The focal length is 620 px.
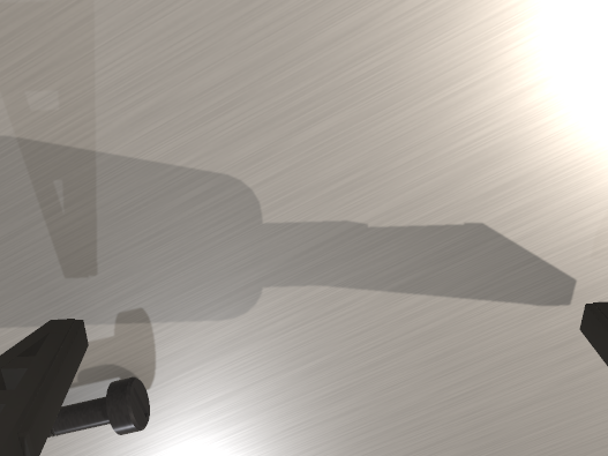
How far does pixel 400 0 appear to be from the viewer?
0.332 feet

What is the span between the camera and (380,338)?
0.436 feet

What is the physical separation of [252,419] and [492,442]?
0.06m

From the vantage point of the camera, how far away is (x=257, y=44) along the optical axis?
0.10 m

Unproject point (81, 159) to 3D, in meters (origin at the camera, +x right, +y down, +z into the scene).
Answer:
(-0.040, -0.012, 0.111)

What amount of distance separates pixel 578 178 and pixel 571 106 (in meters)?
0.01

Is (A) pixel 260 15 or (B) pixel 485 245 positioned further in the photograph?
(B) pixel 485 245

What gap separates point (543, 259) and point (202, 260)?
0.07 m

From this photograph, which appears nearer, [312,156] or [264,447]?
[312,156]

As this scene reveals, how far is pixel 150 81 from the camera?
105mm

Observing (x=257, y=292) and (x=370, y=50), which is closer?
(x=370, y=50)

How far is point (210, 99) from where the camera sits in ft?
0.35

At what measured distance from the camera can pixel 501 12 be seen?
10.3cm

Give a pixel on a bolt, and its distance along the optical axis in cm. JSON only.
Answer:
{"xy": [112, 409], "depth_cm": 12.5}

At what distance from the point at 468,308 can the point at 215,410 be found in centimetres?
6.1

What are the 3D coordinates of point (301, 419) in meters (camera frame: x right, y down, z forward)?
(-0.001, 0.045, 0.143)

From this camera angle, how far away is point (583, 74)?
0.355ft

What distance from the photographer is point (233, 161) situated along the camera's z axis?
11.3 centimetres
